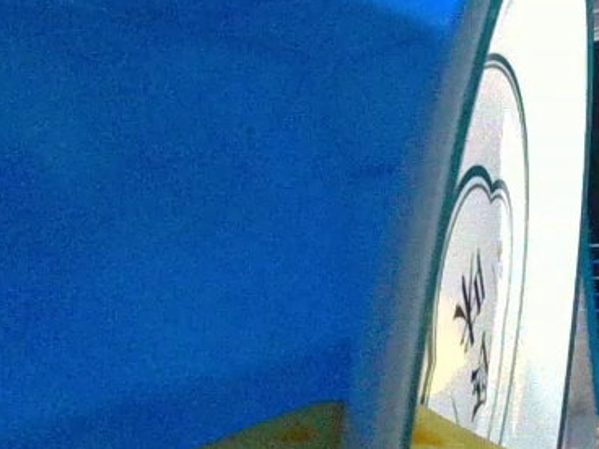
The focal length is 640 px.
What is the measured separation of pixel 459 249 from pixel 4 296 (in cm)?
14.1

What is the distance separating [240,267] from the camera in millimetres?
272

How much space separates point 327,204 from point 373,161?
0.031 metres

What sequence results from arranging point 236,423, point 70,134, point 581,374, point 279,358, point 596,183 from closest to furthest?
point 70,134
point 236,423
point 279,358
point 581,374
point 596,183

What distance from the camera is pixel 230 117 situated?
0.274m

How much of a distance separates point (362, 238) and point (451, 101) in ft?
0.865

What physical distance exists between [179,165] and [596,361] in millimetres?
588

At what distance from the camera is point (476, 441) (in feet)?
0.249

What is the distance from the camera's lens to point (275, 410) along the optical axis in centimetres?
28.2

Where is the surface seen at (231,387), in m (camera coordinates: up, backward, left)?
(-0.067, -0.264, 0.027)

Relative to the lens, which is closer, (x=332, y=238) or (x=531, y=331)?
(x=531, y=331)

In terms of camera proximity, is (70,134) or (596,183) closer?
(70,134)

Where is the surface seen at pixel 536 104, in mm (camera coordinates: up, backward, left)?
(30, -154, -60)

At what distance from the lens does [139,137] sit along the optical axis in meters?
0.239

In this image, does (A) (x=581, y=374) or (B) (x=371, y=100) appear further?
(A) (x=581, y=374)

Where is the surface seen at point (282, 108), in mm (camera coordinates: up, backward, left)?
(55, -297, 8)

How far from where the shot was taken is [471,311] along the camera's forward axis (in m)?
0.148

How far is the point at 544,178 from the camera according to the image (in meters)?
0.172

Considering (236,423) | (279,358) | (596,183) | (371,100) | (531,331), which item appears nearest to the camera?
(531,331)

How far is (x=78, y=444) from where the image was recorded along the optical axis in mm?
214

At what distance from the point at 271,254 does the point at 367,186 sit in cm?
6.6

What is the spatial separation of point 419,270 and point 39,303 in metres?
0.176

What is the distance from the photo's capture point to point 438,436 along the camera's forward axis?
7.7 cm
